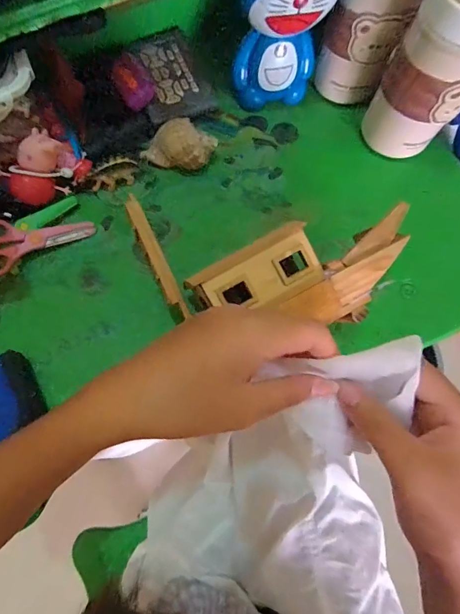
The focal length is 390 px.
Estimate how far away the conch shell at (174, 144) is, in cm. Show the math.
Edge pixels: (157, 130), (207, 164)
True size ~ 6.7 cm
Size in pixels = sqrt((207 - 157)**2 + (164 - 130)**2) = 60 px
Distance from the camera = focal length * true size / size in pixels = 390 * 6.7 / 60 = 43.5 cm
